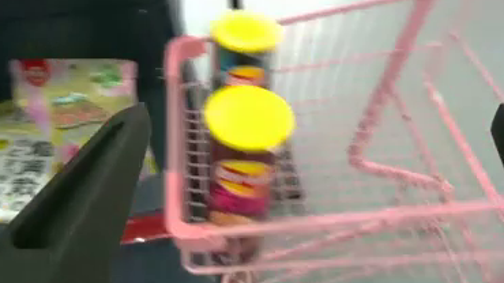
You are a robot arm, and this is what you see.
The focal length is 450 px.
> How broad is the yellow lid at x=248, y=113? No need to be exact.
Around 7 centimetres
